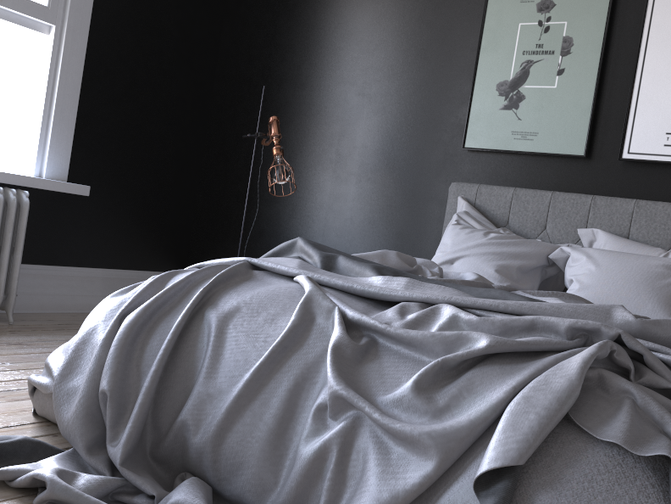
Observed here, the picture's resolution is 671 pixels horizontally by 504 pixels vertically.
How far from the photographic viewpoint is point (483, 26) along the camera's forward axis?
4870 millimetres

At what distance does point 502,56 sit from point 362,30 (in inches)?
44.7

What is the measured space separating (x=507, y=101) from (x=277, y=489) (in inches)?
132

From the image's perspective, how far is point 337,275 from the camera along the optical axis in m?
2.76

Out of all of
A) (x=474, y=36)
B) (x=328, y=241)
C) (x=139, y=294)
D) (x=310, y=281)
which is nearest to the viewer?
(x=310, y=281)

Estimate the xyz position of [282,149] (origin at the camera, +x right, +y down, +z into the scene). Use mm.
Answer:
(-340, -654, 4799)

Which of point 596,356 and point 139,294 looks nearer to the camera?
point 596,356

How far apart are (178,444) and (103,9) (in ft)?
12.8

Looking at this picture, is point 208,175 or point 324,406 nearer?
point 324,406

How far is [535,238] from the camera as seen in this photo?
447cm

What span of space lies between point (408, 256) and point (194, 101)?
3.18 m

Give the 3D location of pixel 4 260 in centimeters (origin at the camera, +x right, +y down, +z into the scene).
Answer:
(-198, 5, 442)

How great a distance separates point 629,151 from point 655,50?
58 centimetres

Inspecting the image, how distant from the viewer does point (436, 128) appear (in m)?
5.06

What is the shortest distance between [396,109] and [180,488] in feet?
12.1

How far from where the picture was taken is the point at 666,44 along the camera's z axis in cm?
428

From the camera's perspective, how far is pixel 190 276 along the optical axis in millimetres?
2617

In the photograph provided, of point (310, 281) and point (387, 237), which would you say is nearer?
point (310, 281)

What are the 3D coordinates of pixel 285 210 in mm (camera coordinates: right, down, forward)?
(-385, -320, 5716)

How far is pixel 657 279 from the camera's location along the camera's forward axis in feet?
11.8

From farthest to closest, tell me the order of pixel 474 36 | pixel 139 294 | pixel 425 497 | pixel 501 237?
pixel 474 36 > pixel 501 237 > pixel 139 294 > pixel 425 497

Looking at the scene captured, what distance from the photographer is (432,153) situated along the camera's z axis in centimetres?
507

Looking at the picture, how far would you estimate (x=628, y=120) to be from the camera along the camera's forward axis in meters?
4.36
